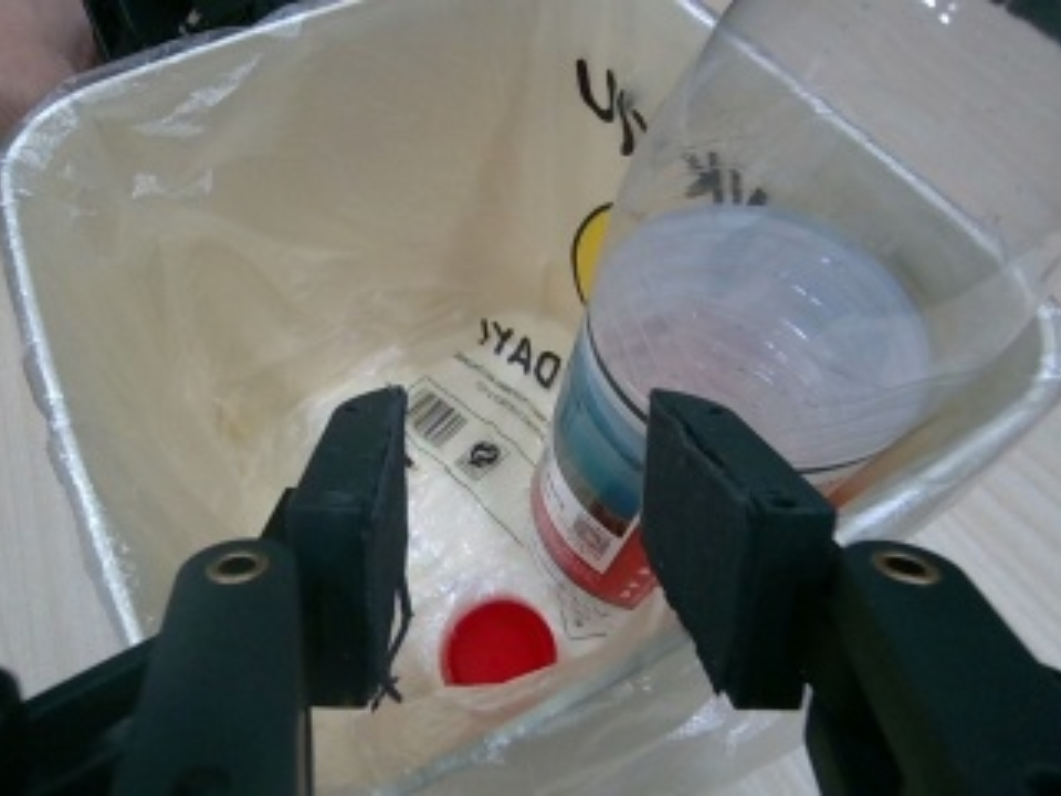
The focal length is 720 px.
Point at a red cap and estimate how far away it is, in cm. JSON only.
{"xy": [502, 641], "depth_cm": 22.3}
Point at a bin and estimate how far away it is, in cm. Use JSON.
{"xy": [61, 333], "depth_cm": 12.7}
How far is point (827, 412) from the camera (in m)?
0.122
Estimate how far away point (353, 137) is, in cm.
19.7
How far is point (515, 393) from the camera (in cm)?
27.4
